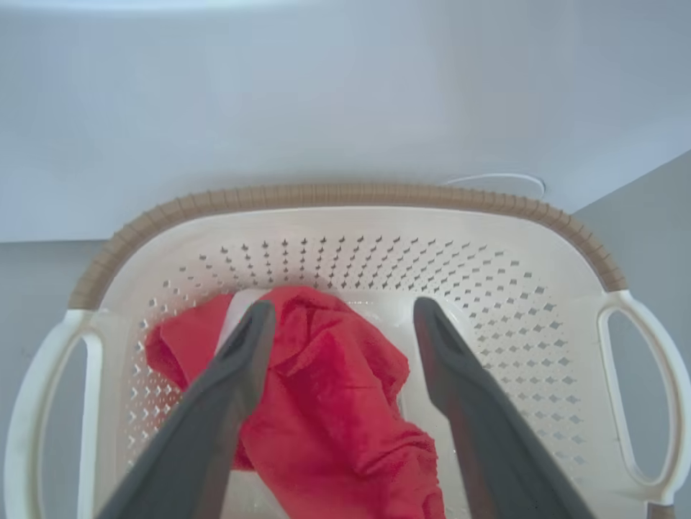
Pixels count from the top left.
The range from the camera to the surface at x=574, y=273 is 19.3 centimeters.
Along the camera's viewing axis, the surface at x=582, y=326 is 19.4 centimeters out.
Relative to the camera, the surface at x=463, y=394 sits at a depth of 6.8 centimeters.
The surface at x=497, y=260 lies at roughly 23.1 centimeters from the camera.
